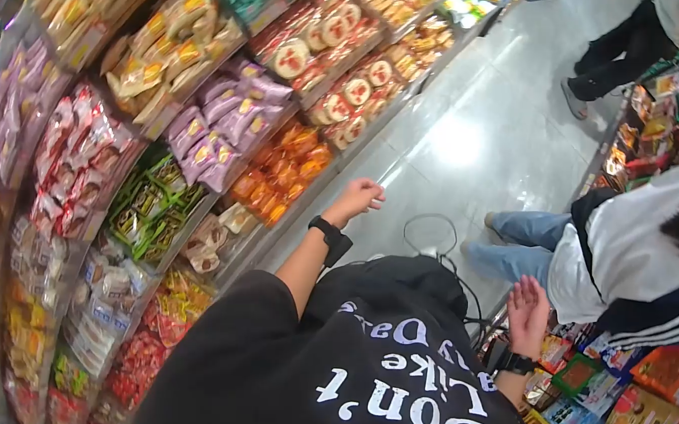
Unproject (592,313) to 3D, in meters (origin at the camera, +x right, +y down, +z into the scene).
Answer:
(0.594, 0.270, 0.537)

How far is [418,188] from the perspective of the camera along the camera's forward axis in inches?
59.41

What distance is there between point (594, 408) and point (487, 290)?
83.1 cm

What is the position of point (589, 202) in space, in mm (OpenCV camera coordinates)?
(711, -12, 679)

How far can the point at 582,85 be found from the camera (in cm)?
125.0

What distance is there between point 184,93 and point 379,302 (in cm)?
54.7

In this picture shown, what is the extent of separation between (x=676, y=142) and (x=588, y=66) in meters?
0.68

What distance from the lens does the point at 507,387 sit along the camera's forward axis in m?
0.41

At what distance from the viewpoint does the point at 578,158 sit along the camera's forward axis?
1.46 metres

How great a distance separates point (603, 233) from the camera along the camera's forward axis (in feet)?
1.77

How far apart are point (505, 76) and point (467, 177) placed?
0.67 meters

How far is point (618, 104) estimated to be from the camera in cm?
136.5

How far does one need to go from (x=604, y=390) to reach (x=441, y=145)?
1348mm

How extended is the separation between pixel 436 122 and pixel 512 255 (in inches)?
32.07

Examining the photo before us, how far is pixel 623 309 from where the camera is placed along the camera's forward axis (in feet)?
1.34

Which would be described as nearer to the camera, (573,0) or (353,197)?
(353,197)

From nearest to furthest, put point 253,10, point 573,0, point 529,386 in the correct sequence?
1. point 253,10
2. point 529,386
3. point 573,0

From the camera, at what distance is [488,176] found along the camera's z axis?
4.914ft

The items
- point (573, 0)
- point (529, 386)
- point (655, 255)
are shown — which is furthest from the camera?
point (573, 0)

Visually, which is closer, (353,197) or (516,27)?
(353,197)

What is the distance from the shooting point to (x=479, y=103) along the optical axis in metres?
1.49

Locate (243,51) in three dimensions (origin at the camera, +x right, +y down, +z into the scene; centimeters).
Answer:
(-24.2, -36.9, 64.1)

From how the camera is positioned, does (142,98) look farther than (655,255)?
Yes
